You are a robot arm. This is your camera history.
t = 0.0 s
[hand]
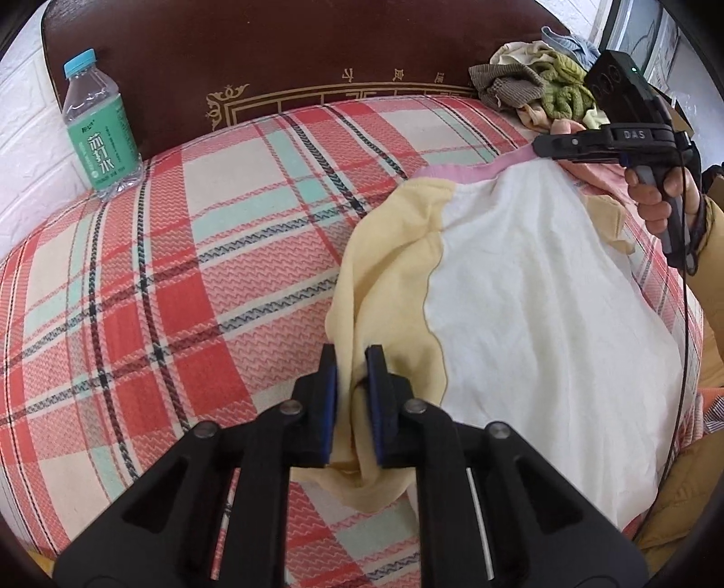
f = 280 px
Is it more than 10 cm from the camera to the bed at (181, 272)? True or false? true
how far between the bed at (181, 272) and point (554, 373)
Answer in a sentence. The distance separating the bed at (181, 272) and point (554, 373) is roughly 24 cm.
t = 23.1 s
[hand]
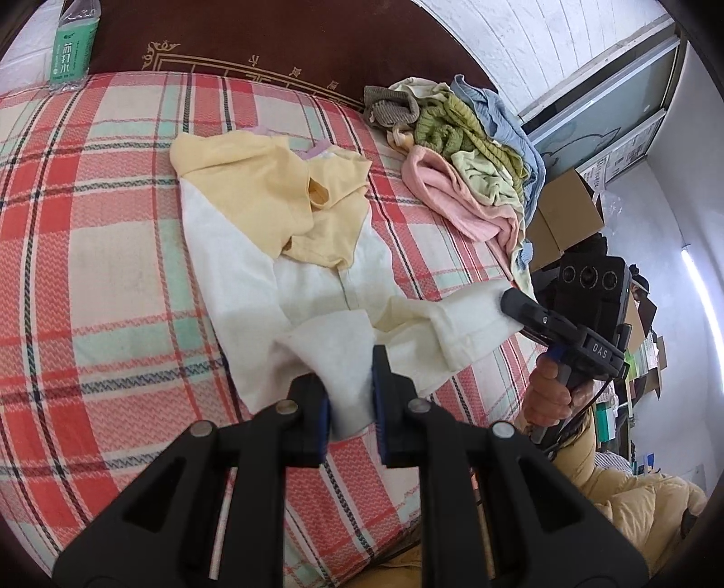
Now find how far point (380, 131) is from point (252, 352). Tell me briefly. The estimated distance from point (380, 131) to point (252, 352) is 43 cm.
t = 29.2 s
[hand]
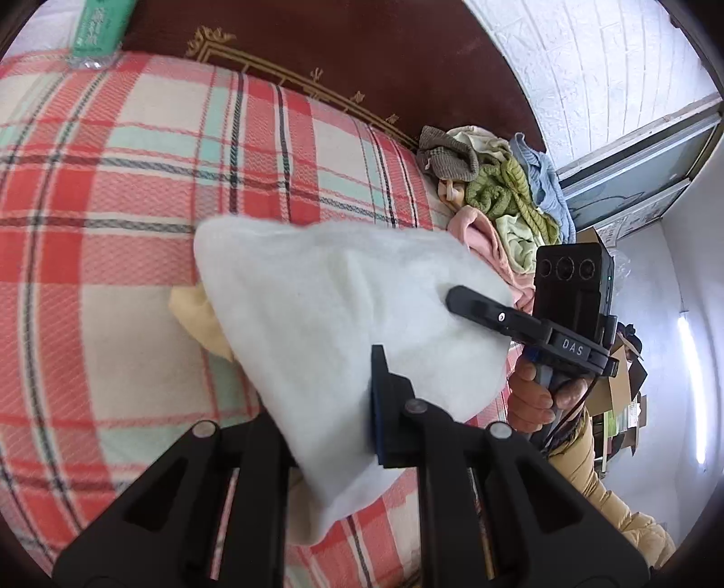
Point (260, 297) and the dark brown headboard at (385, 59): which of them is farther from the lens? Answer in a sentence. Seen from the camera, of point (260, 297) and the dark brown headboard at (385, 59) the further one is the dark brown headboard at (385, 59).
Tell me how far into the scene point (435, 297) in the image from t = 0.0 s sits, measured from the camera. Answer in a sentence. The depth of point (435, 297) in the image from t = 0.0 s is 14 cm.
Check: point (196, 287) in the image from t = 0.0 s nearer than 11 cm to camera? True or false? false
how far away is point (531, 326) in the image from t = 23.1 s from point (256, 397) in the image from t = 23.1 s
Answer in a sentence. The direct distance between point (256, 397) in the image from t = 23.1 s and point (531, 326) in the image from t = 23.1 s works out to 20 cm.
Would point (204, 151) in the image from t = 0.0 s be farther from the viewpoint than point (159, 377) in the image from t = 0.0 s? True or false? true
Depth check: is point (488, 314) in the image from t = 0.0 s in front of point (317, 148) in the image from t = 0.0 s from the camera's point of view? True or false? true
